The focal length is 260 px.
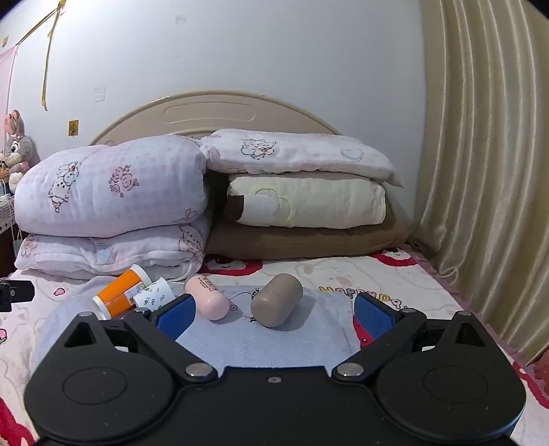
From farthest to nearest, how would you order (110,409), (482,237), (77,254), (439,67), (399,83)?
(399,83), (439,67), (482,237), (77,254), (110,409)

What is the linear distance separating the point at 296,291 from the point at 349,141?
1.932ft

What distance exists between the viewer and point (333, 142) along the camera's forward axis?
75.9 cm

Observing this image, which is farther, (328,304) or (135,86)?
(135,86)

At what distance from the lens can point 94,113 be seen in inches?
36.11

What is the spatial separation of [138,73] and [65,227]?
0.832m

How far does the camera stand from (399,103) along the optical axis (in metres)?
1.045

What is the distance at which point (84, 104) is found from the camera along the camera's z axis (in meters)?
0.887

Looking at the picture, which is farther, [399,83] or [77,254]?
[399,83]

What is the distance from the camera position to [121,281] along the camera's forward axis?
46.9 centimetres

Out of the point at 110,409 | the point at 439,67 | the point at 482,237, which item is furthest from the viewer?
the point at 439,67

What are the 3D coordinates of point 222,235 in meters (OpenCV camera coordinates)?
(-0.152, -0.006, 0.719)

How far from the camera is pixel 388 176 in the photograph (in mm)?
730

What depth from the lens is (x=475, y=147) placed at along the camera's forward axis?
2.435 feet

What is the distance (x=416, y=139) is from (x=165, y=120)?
1.225 metres

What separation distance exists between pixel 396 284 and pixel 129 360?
0.712 metres

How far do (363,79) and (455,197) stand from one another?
692 millimetres

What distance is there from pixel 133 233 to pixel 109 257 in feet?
0.317

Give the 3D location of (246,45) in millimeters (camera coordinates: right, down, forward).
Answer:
(-131, -848, 884)

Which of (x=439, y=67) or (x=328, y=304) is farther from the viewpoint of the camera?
(x=439, y=67)

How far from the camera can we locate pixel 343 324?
1.689 feet

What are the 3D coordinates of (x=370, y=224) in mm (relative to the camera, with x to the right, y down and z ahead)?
(299, -40, 768)

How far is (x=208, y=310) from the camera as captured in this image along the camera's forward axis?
46.5 cm
